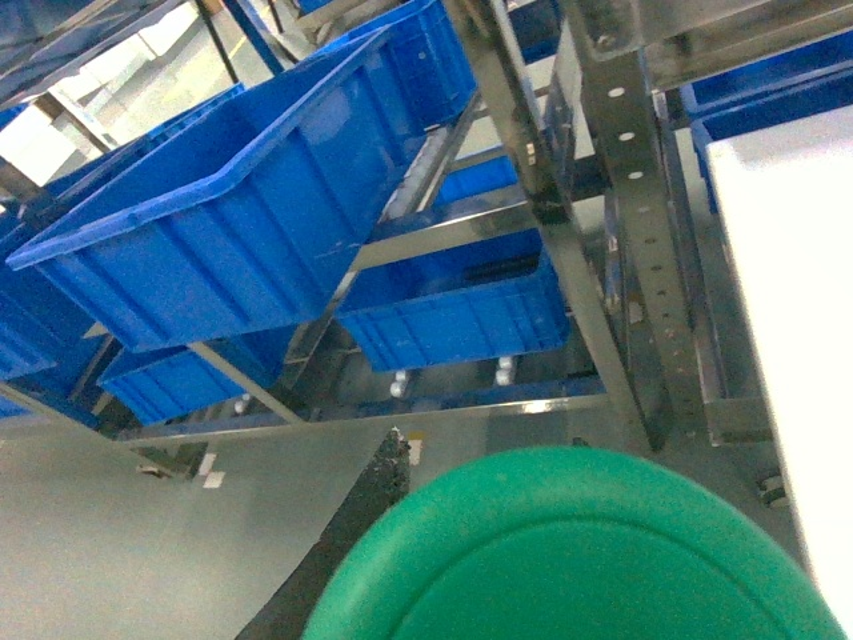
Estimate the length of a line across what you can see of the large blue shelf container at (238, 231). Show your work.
Physical size ≈ 52.2 cm
Edge pixels: (105, 324), (411, 111)
Size in pixels = sqrt((411 - 105)^2 + (324 - 111)^2) = 373 px
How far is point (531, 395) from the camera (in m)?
0.949
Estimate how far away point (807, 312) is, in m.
0.315
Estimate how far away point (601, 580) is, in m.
0.063
